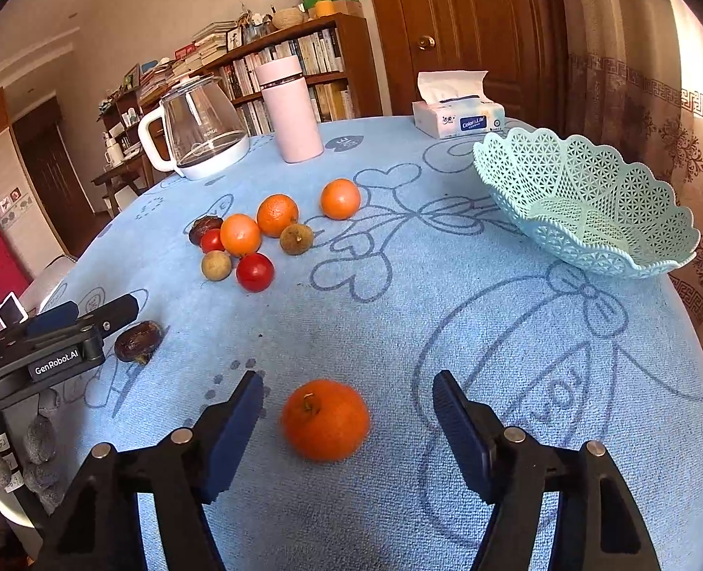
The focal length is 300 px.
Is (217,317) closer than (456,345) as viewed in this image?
No

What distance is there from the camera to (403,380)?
0.151 meters

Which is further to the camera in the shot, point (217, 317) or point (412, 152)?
point (412, 152)

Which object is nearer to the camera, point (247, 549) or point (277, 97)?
point (247, 549)

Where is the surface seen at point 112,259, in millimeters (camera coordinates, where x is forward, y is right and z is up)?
(328, -341, 42)

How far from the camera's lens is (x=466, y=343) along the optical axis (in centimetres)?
16.1

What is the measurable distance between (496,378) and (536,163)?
241 mm

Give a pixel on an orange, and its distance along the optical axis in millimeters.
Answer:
[325,420], 111 millimeters

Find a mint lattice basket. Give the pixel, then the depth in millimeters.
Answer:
(588, 199), 233 millimeters

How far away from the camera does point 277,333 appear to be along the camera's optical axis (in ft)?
0.623

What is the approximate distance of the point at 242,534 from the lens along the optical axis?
0.096 meters

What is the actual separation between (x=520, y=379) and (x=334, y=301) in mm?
127

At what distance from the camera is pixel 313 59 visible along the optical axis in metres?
1.021

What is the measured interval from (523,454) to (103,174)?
3.056m

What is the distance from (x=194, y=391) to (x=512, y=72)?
54.92 inches

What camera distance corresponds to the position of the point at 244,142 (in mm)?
501

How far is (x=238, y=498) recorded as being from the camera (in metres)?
0.110

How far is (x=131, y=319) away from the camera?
160 mm

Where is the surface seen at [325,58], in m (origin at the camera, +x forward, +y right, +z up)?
(1.005, -0.105, 0.964)
